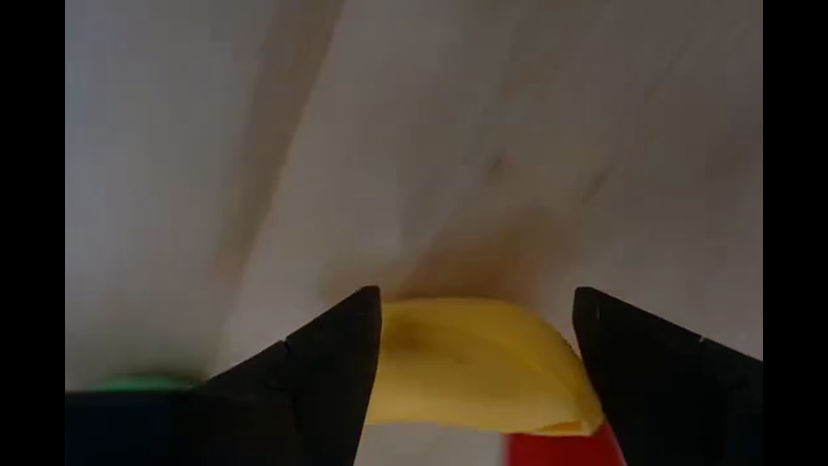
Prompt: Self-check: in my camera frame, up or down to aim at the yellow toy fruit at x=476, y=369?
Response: down

